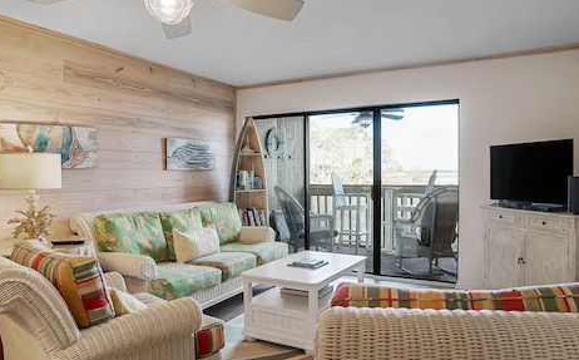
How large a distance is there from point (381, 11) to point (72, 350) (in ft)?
9.48

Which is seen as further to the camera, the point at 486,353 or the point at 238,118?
the point at 238,118

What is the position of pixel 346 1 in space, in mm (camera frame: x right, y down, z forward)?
(381, -1197, 3044)

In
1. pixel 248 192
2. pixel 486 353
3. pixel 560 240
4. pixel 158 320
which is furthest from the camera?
pixel 248 192

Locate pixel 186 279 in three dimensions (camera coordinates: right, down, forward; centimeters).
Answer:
(-79, 76, 328)

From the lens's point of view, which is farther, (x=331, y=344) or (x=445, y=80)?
(x=445, y=80)

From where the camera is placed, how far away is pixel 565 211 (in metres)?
3.53

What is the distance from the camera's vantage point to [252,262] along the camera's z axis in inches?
160

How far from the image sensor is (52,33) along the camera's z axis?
3.49m

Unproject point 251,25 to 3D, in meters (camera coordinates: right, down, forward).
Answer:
(-0.30, -1.21, 3.50)

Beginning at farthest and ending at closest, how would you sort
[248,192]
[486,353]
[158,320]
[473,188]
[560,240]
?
[248,192], [473,188], [560,240], [158,320], [486,353]

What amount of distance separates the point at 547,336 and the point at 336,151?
4.52 metres

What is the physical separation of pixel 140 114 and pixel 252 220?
1.83 metres

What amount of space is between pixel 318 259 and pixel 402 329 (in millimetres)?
2829

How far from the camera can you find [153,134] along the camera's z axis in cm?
449

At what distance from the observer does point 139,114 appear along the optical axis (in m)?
4.33

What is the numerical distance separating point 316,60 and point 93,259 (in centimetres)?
339

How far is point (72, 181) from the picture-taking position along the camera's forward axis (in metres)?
3.64

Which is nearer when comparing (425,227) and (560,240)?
(560,240)

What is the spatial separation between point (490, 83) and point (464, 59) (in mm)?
357

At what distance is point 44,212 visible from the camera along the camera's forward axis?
2992mm

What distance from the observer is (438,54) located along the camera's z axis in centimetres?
441

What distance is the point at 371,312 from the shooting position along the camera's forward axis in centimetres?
101
